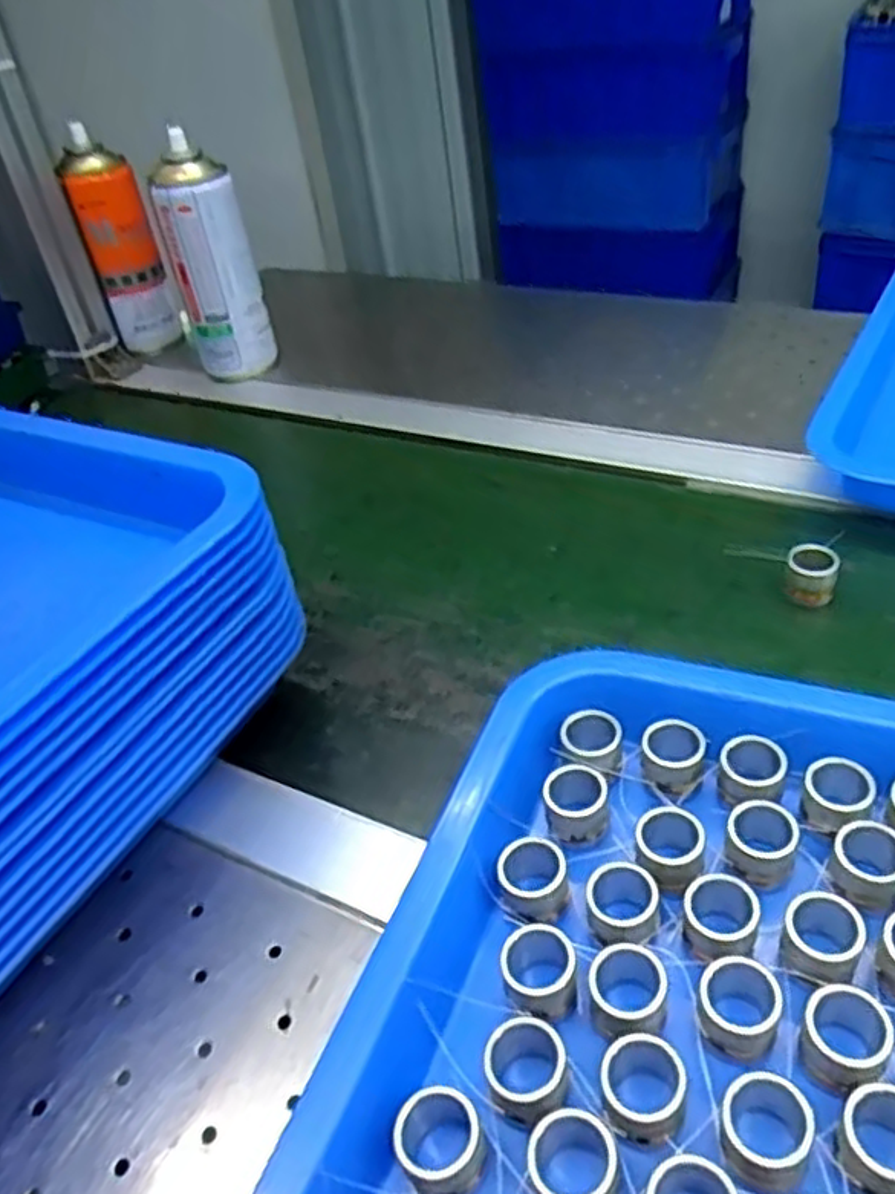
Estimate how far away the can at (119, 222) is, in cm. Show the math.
Endpoints: (73, 119), (160, 351)
Actual span ≈ 21.6 cm
Span in the image = √((160 - 73)² + (351 - 119)²) = 248 px
Focal length ≈ 890 px
Depth = focal length × actual span / span in the image = 890 × 21.6 / 248 = 77.5 cm
